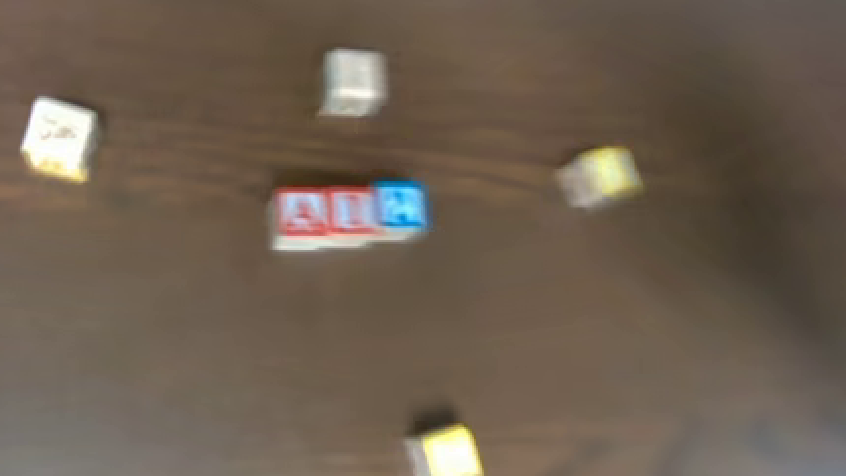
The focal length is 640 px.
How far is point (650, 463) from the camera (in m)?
0.462
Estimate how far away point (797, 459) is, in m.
0.504
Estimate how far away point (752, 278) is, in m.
0.517
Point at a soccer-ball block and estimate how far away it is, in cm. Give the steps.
Position in the image: (597, 178)
Endpoints: (589, 153), (607, 203)
Size in pixels = sqrt((607 - 589)**2 + (203 - 153)**2) = 53 px
Physical size ~ 4.0 cm
Distance = focal length * physical size / size in pixels = 640 * 4.0 / 53 = 48.3 cm
